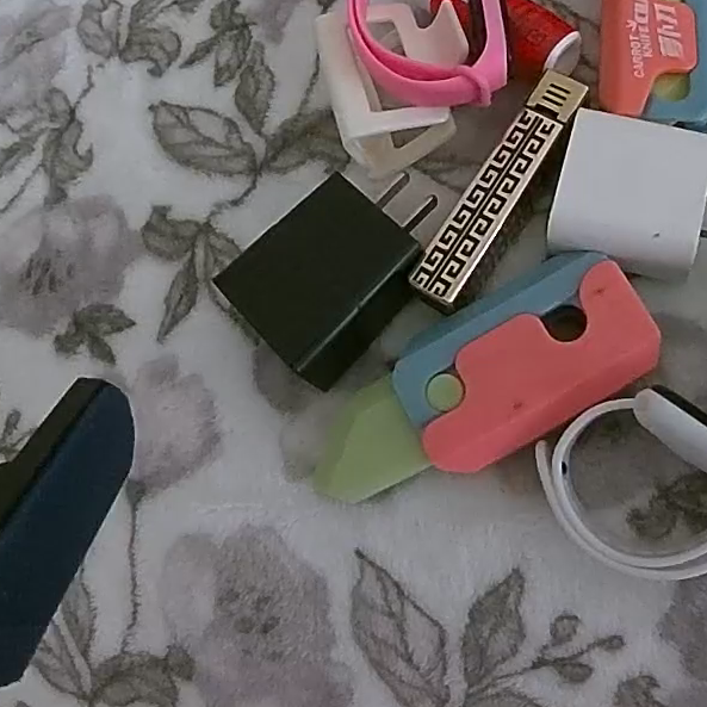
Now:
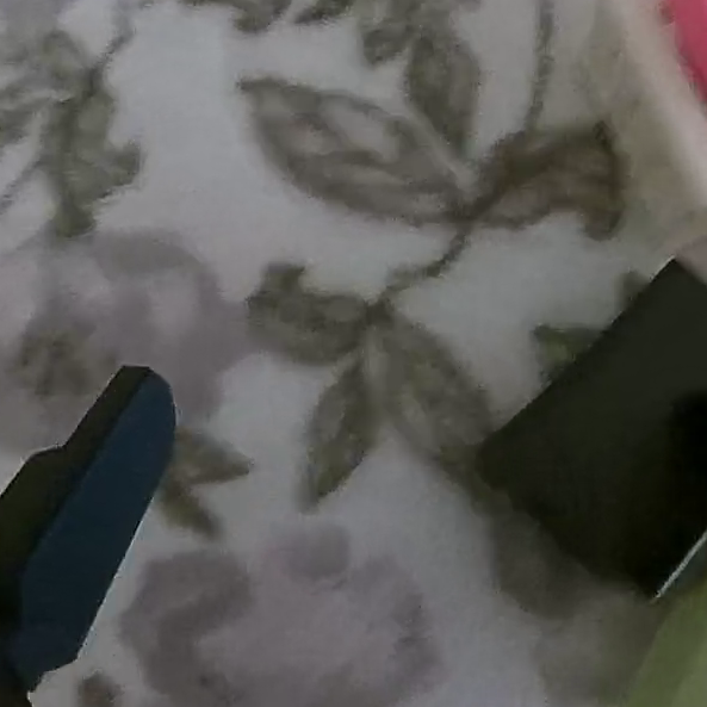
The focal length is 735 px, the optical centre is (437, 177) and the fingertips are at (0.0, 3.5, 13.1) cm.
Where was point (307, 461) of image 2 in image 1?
[162, 316]
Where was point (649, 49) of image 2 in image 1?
[333, 49]
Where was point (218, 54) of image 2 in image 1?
[137, 91]
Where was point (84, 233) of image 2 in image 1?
[62, 201]
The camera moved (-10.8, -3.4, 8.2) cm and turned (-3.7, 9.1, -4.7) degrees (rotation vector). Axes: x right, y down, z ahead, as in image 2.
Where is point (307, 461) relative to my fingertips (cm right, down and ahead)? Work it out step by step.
Match in image 1: (162, 316)
Lens distortion: too large to triangulate
Depth by eye ≈ 13.9 cm
Right of the camera ≈ -2.6 cm
Down from the camera ≈ 5.8 cm
Offset = (right, down, depth) - fingertips = (-2.6, 5.8, 13.9) - (0.0, 3.5, 13.1) = (-2.6, 2.3, 0.8) cm
Between the fingers? no
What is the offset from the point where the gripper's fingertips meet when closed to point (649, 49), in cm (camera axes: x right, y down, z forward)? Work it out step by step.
Match in image 1: (333, 49)
Lens distortion: small
With the camera's turn undone = (333, 49) rotated by (3.7, -9.1, 4.7) degrees = (221, -20)
Shift in x = 221 - 649 = -428 px
Pixels from centre = 221 - 437 = -216 px
Depth = (focal length * move right - pixels from centre * move ahead) / shift = (735 * (-10.8) - (-216) * 8.2) / (-428) = (-7938 - (-1771.2)) / (-428) = -6166.8 / (-428) = 14.4 cm
Right of the camera ≈ 4.3 cm
Down from the camera ≈ -2.6 cm
Offset = (right, down, depth) - fingertips = (4.3, -2.6, 14.4) - (0.0, 3.5, 13.1) = (4.3, -6.1, 1.3) cm
Between the fingers? no
